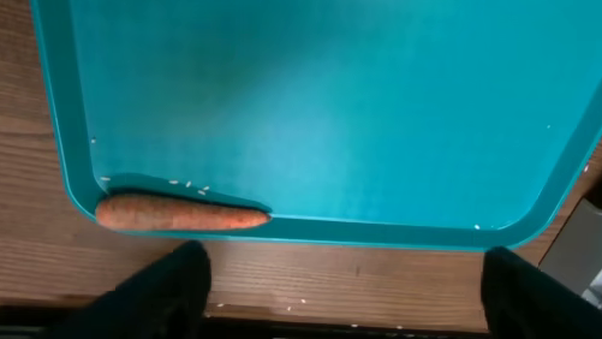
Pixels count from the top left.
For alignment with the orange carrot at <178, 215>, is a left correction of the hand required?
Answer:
Yes
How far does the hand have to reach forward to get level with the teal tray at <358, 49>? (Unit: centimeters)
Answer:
Approximately 19.6 cm
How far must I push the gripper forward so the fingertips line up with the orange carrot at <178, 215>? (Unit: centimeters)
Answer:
Approximately 16.8 cm
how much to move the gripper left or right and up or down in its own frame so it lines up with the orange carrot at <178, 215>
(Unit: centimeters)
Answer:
13.0 cm left / 12.4 cm down
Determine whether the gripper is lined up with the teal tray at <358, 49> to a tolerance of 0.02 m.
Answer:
Yes
